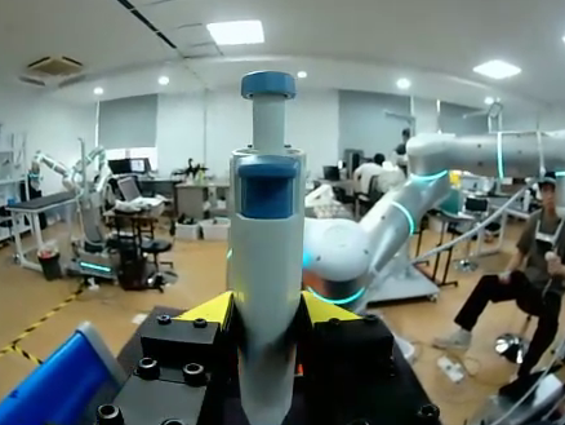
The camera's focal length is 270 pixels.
Input: Find the depth of the spot at (321, 27). Measure in metres. Answer in a sentence.
Output: Relative to the camera, the spot at (321, 27) sits at a depth of 2.50 m.
Input: Let me know the depth of the spot at (172, 54). Measure in metres. Answer in a sentence.
Output: From the viewpoint of this photo, the spot at (172, 54) is 3.07 m away.
Input: From the camera, how far is the spot at (347, 103)? Measure in metres. Answer in a sentence.
Output: Relative to the camera, the spot at (347, 103) sits at a depth of 5.14 m.
